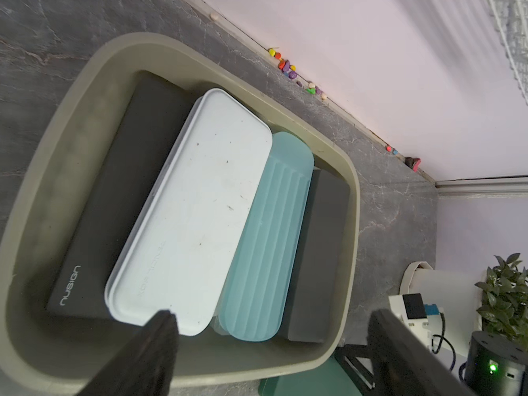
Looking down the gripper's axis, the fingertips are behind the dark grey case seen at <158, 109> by 18.8 cm.
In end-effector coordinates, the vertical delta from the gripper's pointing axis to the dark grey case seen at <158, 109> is 2.4 cm up.
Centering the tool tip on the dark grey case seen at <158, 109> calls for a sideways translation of 10.4 cm left.
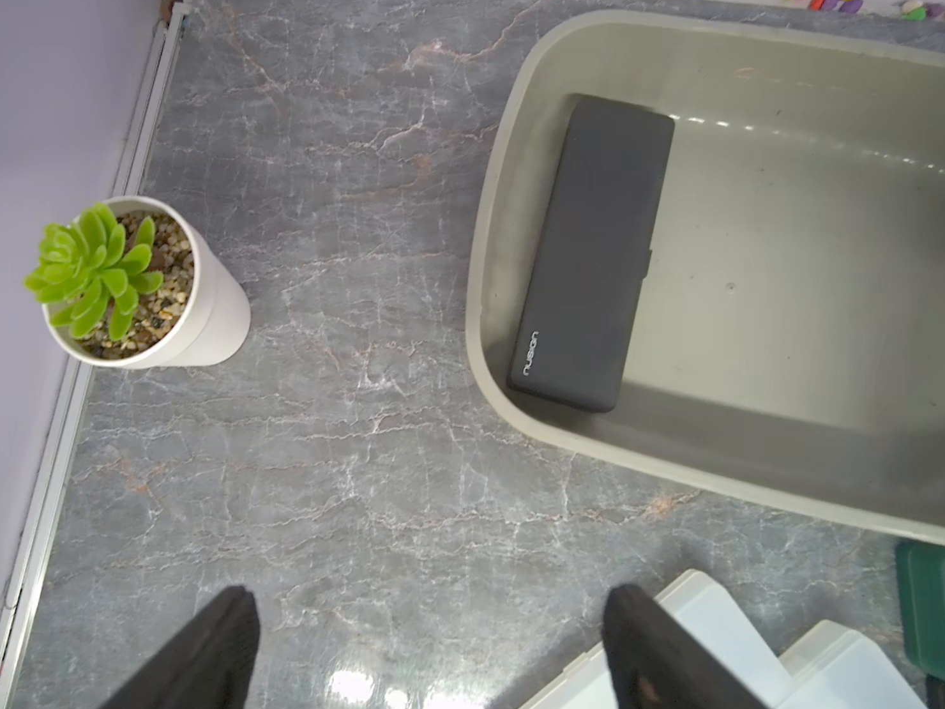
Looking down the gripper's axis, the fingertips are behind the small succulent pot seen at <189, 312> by 16.0 cm.
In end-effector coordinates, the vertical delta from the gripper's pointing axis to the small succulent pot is 0.5 cm up.
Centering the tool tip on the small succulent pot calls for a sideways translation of 12.7 cm left.
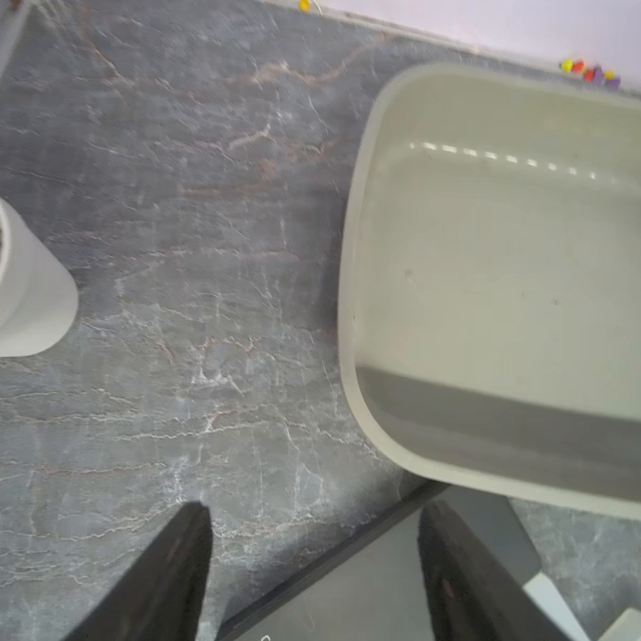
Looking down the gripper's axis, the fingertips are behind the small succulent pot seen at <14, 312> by 10.5 cm.
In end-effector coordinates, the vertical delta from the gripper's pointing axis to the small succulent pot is 0.5 cm up.
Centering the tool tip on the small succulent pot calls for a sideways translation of 15.3 cm left.
